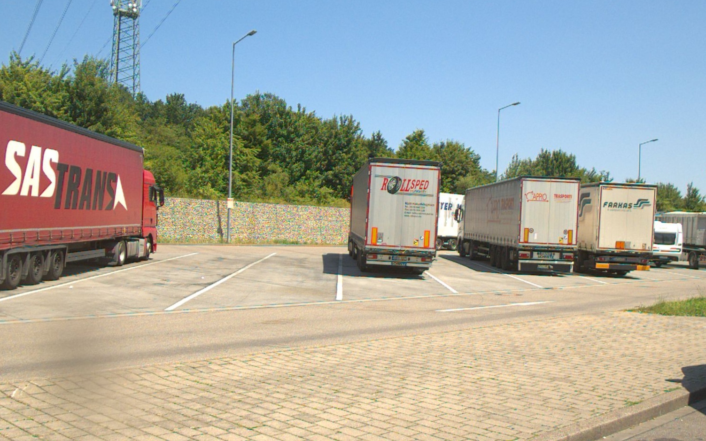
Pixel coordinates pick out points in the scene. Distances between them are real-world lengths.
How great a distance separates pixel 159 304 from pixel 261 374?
30.8 ft

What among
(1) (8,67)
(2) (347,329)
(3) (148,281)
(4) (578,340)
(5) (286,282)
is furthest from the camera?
(1) (8,67)

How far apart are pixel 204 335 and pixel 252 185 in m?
42.7

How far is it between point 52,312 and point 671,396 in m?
11.4

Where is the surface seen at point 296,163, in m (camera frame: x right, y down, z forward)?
(-4.36, -4.23, 58.72)

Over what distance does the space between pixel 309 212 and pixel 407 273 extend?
25256mm

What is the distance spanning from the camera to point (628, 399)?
276 inches

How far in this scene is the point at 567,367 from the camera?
28.1ft

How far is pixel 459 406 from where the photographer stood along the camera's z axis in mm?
6452

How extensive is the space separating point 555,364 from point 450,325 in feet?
14.7

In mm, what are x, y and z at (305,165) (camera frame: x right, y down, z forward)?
(-3632, -3955, 57567)

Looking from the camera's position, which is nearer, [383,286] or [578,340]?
[578,340]

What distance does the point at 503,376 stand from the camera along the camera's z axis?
7935 mm

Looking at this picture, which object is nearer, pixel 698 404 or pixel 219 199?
pixel 698 404

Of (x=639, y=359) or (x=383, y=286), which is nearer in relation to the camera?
(x=639, y=359)

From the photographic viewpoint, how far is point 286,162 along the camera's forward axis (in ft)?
186

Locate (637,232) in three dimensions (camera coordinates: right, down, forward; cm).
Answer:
(1244, 49, 3311)

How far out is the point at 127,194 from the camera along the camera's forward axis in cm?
2614

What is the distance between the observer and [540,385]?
7474mm

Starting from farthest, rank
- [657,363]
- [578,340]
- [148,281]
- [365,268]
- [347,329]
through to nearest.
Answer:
1. [365,268]
2. [148,281]
3. [347,329]
4. [578,340]
5. [657,363]

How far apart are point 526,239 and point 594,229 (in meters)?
3.64

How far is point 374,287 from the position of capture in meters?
22.7

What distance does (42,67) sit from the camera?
1765 inches
